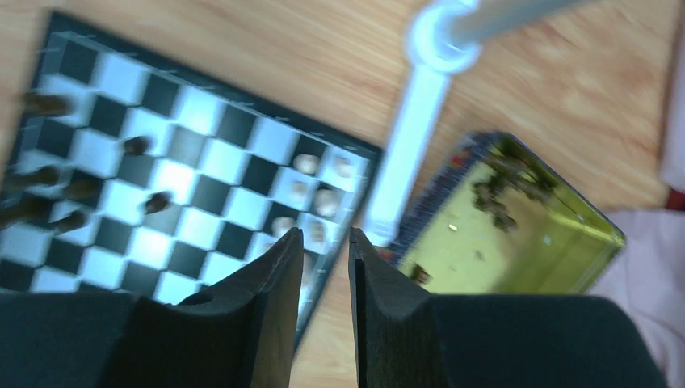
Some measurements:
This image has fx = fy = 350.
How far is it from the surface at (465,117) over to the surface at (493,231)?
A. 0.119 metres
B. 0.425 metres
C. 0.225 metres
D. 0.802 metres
A. 0.119 metres
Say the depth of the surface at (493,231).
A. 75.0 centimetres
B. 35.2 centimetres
B. 35.2 centimetres
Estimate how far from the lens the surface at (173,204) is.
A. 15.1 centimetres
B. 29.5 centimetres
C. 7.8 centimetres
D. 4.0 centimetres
B. 29.5 centimetres
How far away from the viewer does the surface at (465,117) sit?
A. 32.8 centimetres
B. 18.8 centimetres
A. 32.8 centimetres
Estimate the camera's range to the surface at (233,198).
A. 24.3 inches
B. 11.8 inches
B. 11.8 inches
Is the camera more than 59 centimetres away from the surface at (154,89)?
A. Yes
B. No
B. No
